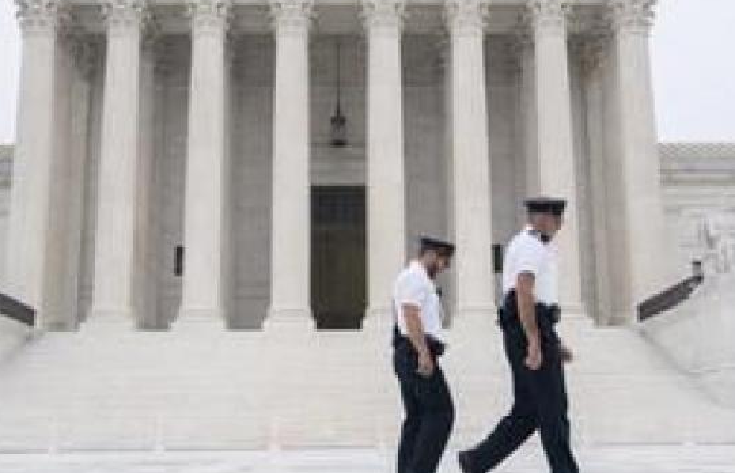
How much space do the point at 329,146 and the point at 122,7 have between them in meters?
9.87

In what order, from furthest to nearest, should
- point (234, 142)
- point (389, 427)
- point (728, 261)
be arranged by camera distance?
1. point (234, 142)
2. point (728, 261)
3. point (389, 427)

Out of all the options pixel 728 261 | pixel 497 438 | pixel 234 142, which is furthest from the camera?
pixel 234 142

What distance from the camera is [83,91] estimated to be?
41426 mm

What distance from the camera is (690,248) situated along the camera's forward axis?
44470mm

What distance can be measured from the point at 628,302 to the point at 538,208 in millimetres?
30035

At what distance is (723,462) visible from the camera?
54.3 feet

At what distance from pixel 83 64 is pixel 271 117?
7.44 metres

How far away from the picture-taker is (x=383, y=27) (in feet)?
125

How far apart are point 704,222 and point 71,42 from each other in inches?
911

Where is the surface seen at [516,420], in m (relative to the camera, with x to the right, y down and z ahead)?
(1.21, 1.48, 9.05)

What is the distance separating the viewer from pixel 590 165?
42.1m

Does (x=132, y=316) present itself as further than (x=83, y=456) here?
Yes

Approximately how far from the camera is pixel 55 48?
37927mm

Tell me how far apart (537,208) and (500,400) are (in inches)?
751

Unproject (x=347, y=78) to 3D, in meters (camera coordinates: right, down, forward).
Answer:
(-0.82, -6.34, 44.45)

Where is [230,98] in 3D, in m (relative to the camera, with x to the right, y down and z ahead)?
(-5.17, -5.19, 41.67)

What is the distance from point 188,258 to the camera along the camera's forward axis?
3617 cm

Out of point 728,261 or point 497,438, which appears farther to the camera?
point 728,261

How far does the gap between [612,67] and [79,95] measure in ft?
64.3

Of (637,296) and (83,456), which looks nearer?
(83,456)

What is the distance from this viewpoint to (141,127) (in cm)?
3981

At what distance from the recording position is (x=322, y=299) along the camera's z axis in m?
44.9
